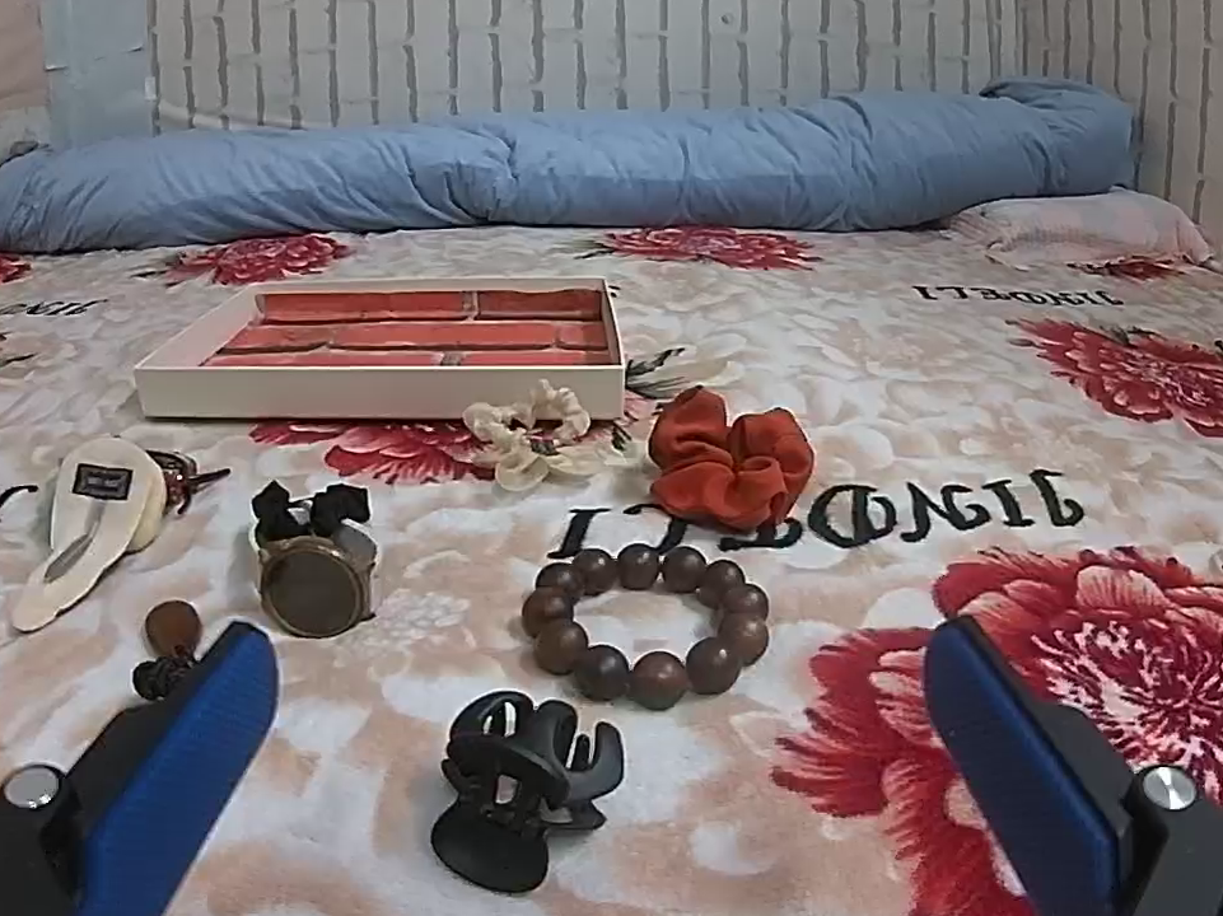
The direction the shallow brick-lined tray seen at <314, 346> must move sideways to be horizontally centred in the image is right.
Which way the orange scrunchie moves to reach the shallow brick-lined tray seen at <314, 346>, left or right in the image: left.
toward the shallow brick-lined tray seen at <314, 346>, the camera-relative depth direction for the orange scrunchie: farther
